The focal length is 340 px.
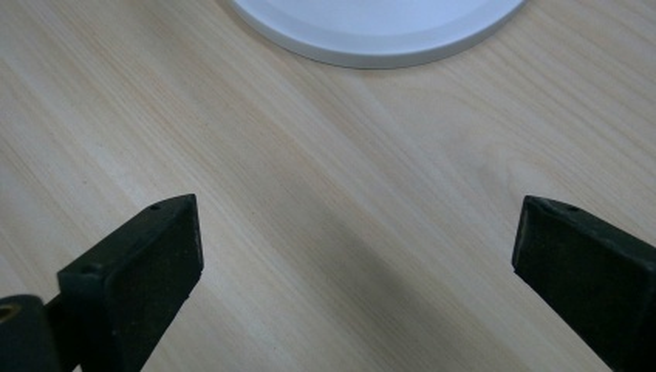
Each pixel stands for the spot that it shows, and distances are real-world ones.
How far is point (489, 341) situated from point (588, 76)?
5.68 inches

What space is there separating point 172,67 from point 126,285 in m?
0.156

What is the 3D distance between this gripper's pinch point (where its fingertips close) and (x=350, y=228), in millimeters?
53

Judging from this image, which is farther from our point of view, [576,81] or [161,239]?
[576,81]

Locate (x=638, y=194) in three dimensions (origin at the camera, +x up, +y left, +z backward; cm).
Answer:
(-0.4, -15.1, -16.2)

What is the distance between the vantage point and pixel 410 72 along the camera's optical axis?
0.178m

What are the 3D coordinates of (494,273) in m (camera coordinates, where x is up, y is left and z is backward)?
(-0.041, -0.078, -0.157)

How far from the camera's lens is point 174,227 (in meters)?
0.079

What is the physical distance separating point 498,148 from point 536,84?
41 mm

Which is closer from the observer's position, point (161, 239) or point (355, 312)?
point (161, 239)

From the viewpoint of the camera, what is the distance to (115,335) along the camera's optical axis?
0.198 ft

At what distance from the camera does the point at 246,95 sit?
18.0 centimetres

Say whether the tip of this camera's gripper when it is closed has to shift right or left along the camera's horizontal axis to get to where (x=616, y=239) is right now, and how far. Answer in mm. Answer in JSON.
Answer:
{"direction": "right", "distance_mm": 47}

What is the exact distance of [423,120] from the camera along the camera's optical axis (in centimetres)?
17.3

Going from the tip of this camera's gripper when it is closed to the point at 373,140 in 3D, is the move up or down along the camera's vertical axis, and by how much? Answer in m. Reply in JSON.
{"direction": "up", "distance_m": 0.030}

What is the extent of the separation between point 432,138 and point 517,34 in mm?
76

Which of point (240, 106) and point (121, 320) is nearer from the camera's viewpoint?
point (121, 320)

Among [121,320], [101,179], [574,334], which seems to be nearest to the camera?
[121,320]

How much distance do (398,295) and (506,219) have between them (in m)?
0.064

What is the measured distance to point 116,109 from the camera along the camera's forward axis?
18.1 cm

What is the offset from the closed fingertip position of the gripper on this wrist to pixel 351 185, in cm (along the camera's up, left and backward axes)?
(0.7, -0.3, -5.6)

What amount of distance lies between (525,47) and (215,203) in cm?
18.2

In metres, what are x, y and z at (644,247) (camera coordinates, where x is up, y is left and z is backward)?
(-0.012, -0.059, -0.063)

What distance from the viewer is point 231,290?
0.525ft

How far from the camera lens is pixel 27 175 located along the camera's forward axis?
6.93 inches

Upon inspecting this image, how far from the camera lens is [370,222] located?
0.164m

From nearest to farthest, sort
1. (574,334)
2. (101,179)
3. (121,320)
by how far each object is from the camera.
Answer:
(121,320)
(574,334)
(101,179)
